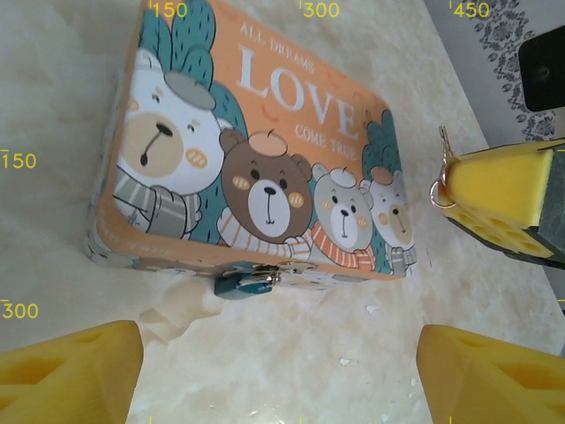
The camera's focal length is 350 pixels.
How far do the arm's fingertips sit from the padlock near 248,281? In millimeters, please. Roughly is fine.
91 millimetres in a straight line.

